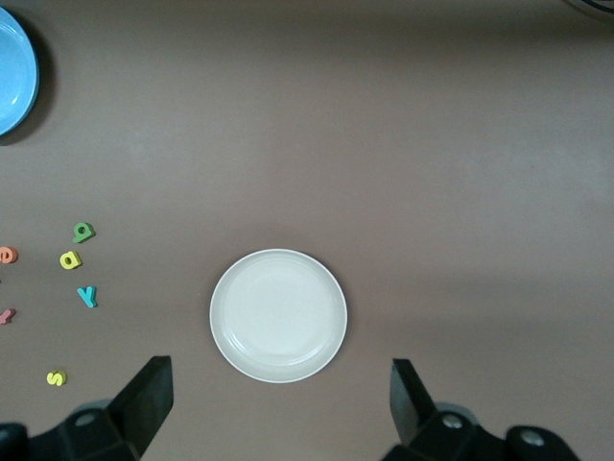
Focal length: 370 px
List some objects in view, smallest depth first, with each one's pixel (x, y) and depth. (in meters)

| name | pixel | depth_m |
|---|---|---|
| white plate | [277, 315] | 0.552 |
| yellow letter | [69, 260] | 0.565 |

